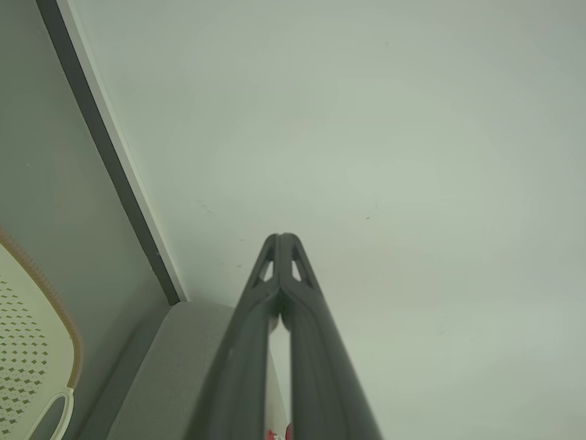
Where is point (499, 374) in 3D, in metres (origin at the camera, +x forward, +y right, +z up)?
(0.846, 0.618, -0.459)

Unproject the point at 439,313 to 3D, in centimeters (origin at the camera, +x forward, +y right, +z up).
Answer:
(73.7, 37.2, -23.8)

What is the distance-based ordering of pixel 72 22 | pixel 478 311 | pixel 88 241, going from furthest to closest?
1. pixel 478 311
2. pixel 88 241
3. pixel 72 22

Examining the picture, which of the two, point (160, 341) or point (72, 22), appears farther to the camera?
point (160, 341)

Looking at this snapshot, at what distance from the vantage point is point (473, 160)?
1.805 feet

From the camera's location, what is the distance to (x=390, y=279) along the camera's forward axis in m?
0.702

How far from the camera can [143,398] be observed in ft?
1.833

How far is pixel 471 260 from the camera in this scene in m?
0.649

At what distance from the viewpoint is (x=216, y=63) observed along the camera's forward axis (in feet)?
1.745

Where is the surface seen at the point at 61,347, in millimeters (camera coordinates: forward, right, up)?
(375, -323, -178)

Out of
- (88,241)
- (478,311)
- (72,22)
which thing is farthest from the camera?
(478,311)

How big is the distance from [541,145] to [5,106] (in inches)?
36.10

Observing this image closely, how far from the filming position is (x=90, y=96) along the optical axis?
55.0 cm

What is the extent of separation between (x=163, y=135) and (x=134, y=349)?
0.529 meters

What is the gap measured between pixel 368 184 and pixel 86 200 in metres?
0.609

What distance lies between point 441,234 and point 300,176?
0.323 metres

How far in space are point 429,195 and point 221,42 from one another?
48.5cm

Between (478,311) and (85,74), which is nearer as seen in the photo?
(85,74)

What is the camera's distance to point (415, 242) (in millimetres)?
647

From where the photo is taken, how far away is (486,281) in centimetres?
67.6

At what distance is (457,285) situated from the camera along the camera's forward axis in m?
0.690

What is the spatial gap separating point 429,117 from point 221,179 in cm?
43.0

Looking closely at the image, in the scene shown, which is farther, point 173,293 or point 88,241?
point 173,293
